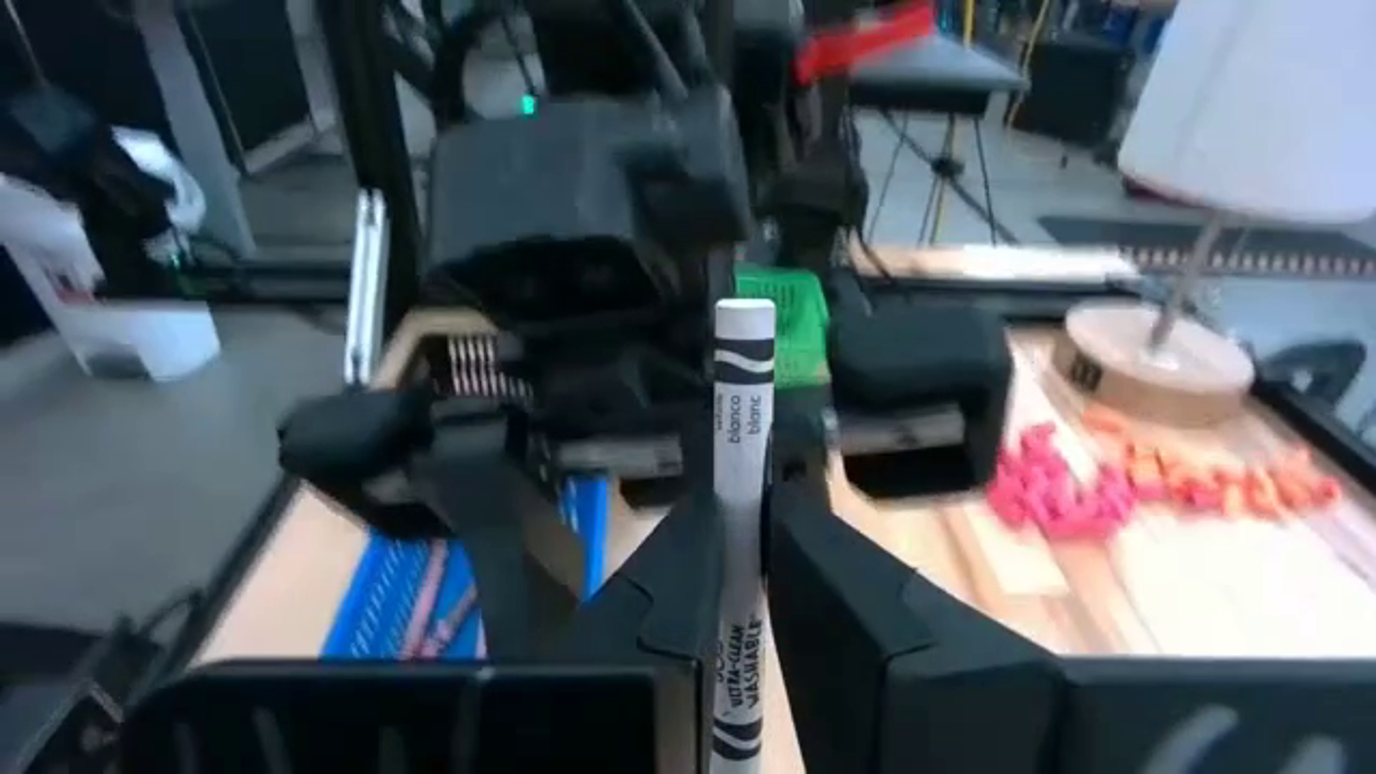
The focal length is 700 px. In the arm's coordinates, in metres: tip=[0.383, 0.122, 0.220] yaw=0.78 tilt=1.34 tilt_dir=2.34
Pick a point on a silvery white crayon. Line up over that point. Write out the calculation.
Silvery white crayon: at (742, 465)
Spot straight below the gripper: (753, 509)
Error right in the picture: about -0.002 m
Error up in the picture: about -0.002 m
Picture right, in the arm's axes = (cos(yaw), sin(yaw)) = (cos(0.78), sin(0.78)) = (0.711, 0.703)
Picture up, in the arm's axes = (-sin(yaw), cos(yaw)) = (-0.703, 0.711)
Move = error right * picture right + error up * picture up = -0.002 * (0.711, 0.703) + (-0.002) * (-0.703, 0.711) = (0.000, -0.003) m
Target = tip + move = (0.383, 0.122) + (0.000, -0.003) = (0.383, 0.119) m
Distance to move = sqrt(0.000^2 + (-0.003)^2) = 0.003 m
Lined up to begin with (within 0.02 m)? 0.003 < 0.02, so yes
